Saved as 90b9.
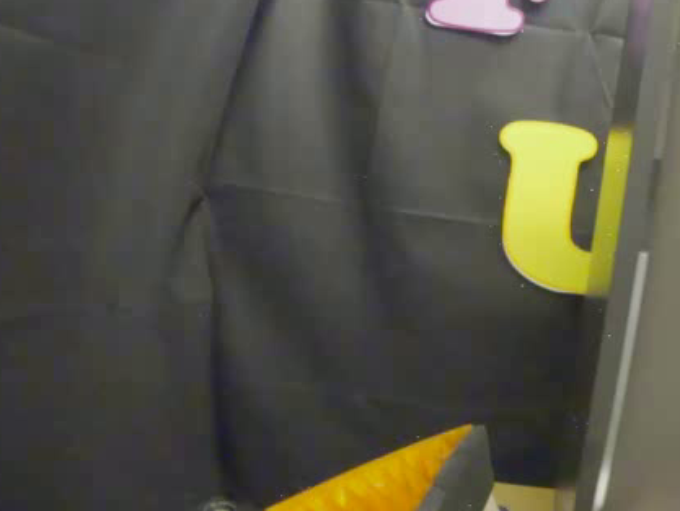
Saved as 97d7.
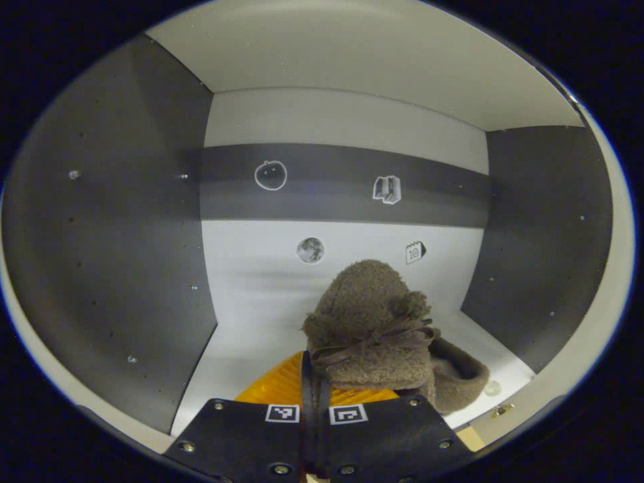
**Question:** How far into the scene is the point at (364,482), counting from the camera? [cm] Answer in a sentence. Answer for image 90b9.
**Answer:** The point at (364,482) has a depth from the camera of 11.6 cm.

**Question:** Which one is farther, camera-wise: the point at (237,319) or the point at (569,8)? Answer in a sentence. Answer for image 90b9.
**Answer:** From the camera's viewpoint, the farther of the point at (237,319) and the point at (569,8) is the point at (237,319).

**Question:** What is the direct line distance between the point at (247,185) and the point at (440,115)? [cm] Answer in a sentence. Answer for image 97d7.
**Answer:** The point at (247,185) and the point at (440,115) are 46.8 cm apart.

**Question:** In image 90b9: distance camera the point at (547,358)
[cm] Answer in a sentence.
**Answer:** From where the picture was taken, the point at (547,358) is about 92.0 cm away.

